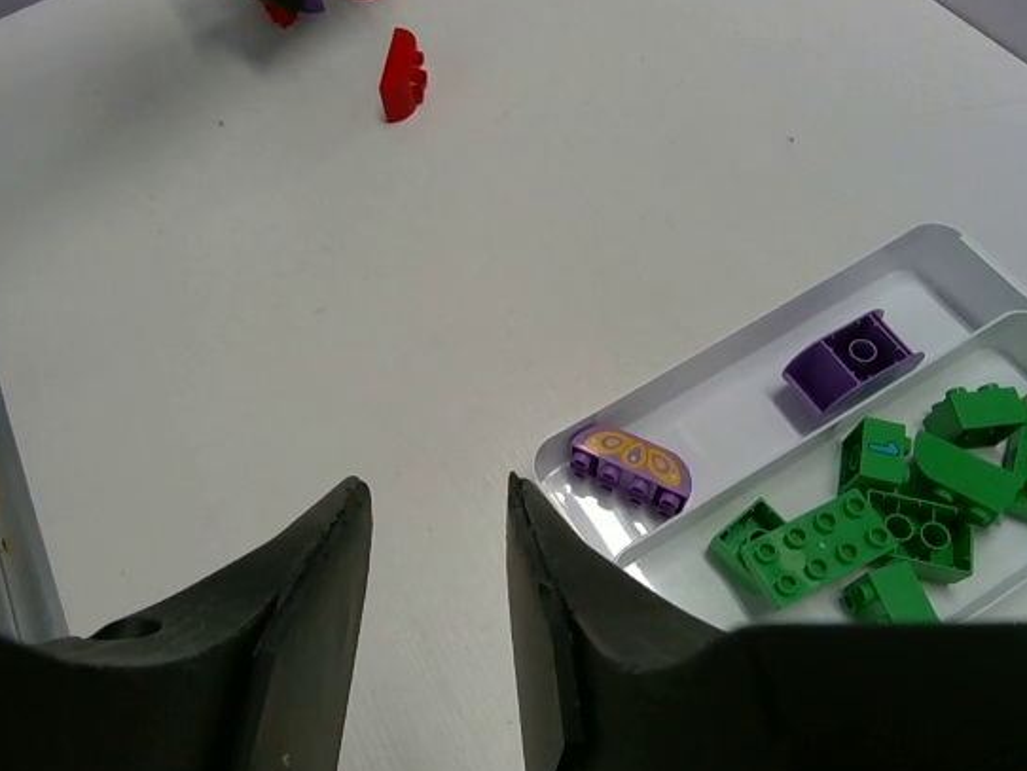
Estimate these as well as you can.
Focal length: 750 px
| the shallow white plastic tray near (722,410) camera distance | 41 cm |
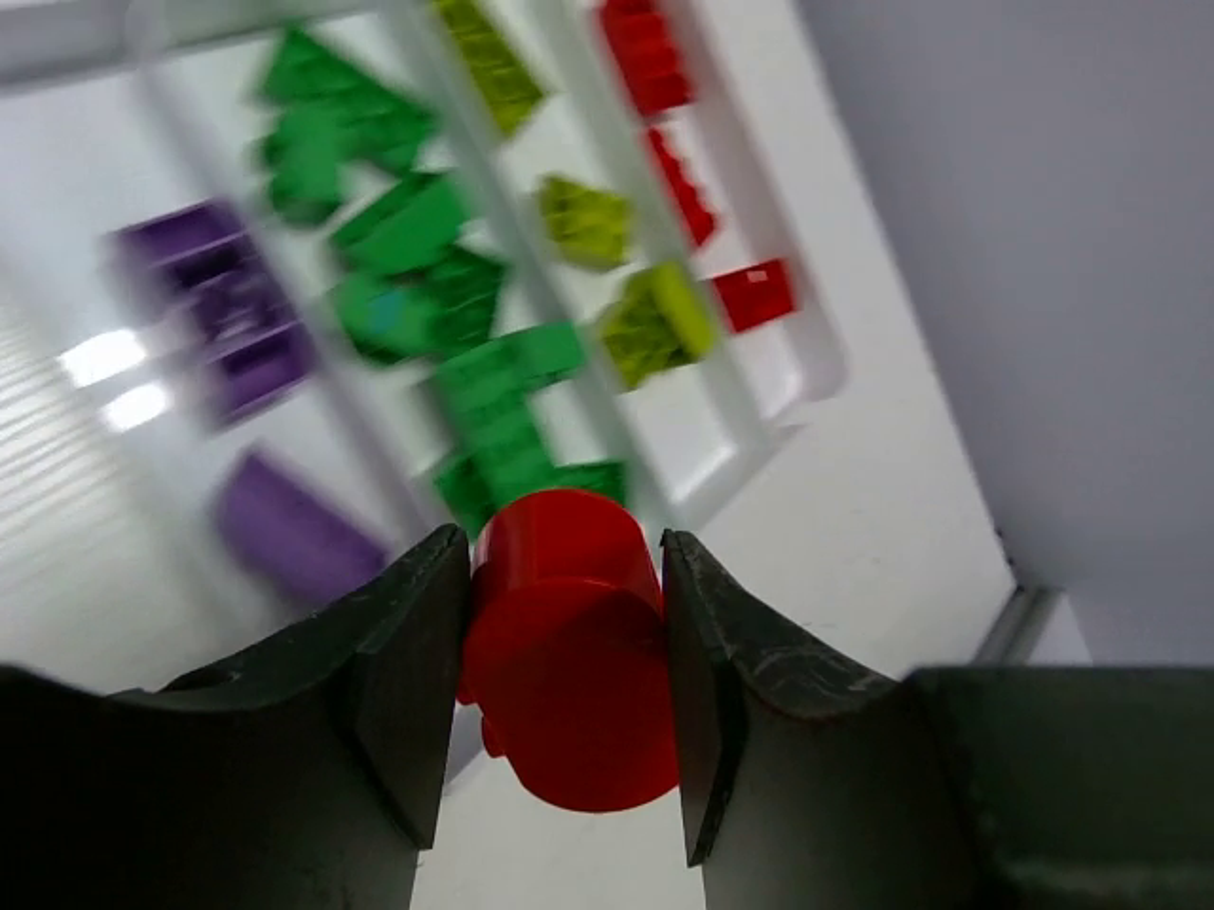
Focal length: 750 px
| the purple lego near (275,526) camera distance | 23 cm |
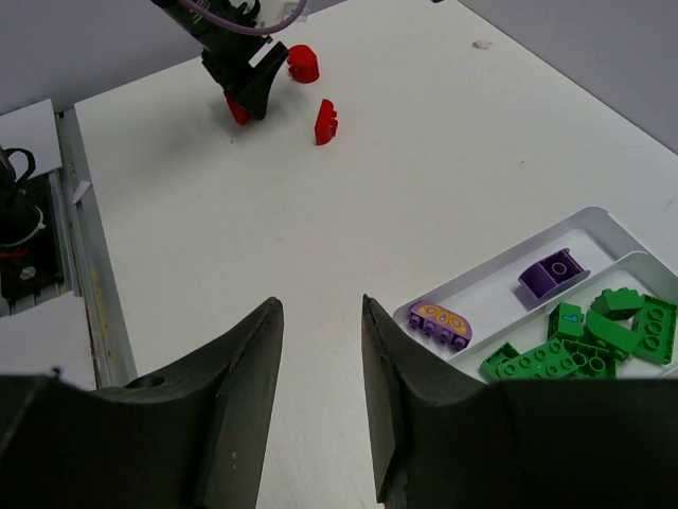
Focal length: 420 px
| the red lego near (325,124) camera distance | 57 cm |
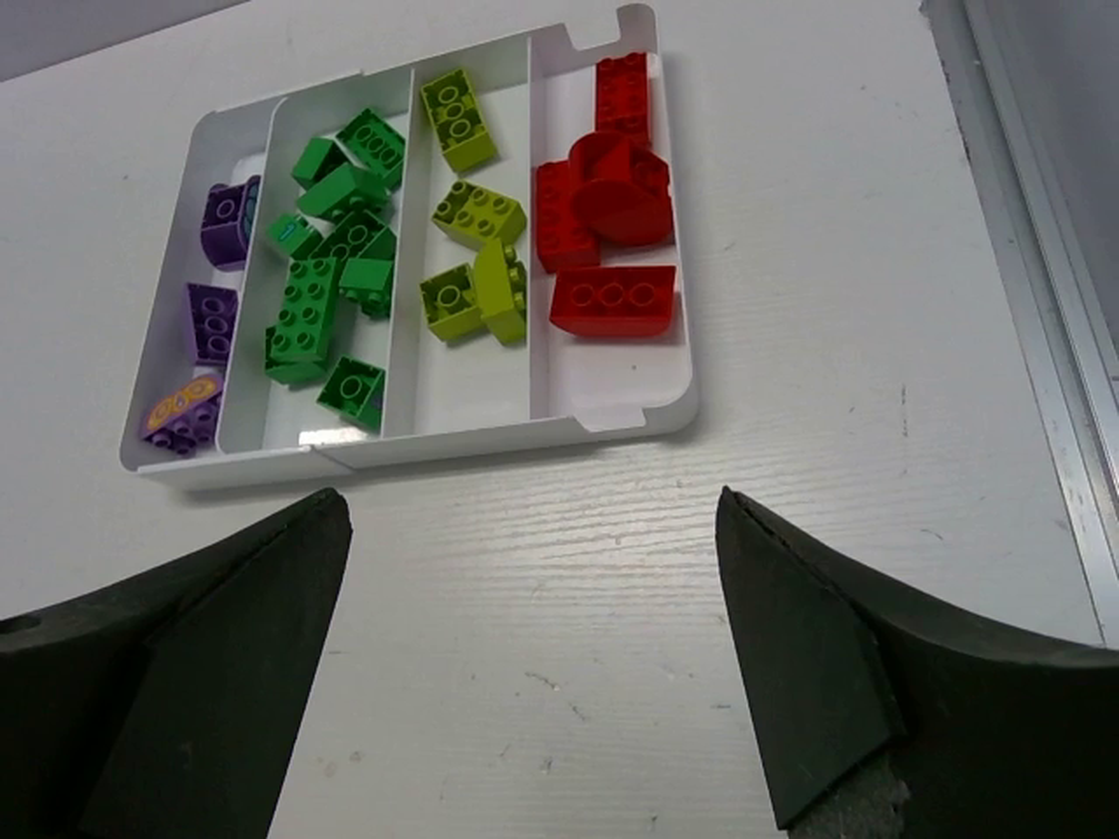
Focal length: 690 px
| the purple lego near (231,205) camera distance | 44 cm |
